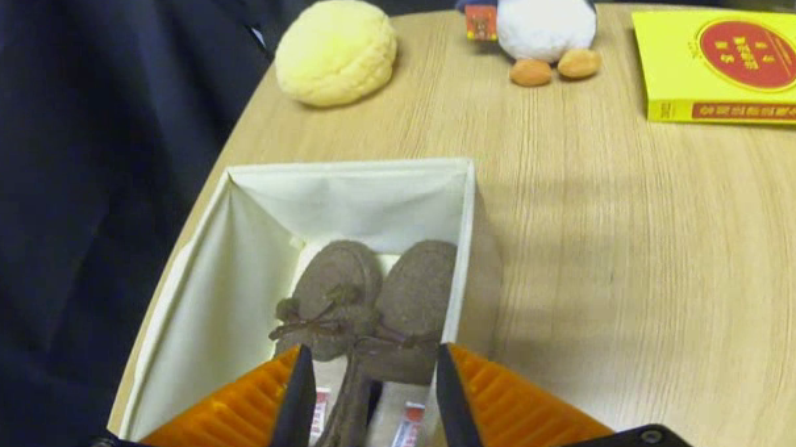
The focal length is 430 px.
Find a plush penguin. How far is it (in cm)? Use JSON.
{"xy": [532, 1], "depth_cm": 43.1}
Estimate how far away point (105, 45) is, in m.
0.780
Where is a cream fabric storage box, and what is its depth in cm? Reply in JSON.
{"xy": [204, 280], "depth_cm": 31.2}
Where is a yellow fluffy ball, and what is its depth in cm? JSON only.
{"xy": [336, 54], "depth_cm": 52.8}
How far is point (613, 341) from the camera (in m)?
0.300
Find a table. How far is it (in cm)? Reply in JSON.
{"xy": [703, 280], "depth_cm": 29.3}
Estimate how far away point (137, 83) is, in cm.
87.1
